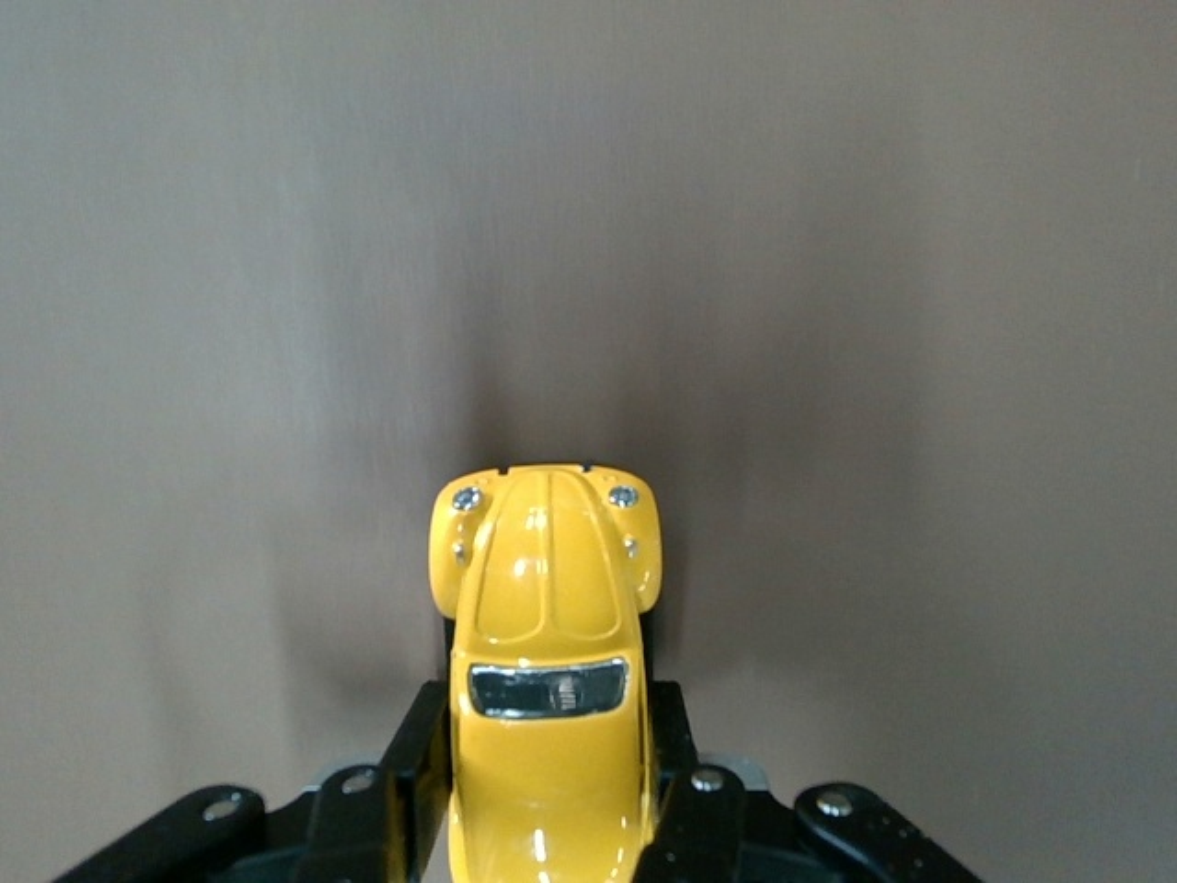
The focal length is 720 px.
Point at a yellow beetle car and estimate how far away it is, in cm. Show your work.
Location: (545, 552)
Edge pixels: (451, 673), (644, 673)
Apparent span = 644 − 451 = 193 px
Physical span ≈ 3.6 cm
Depth = focal length × physical span / apparent span = 720 × 3.6 / 193 = 13.4 cm
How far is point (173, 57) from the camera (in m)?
0.138
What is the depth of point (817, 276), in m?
0.155
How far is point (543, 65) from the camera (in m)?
0.145
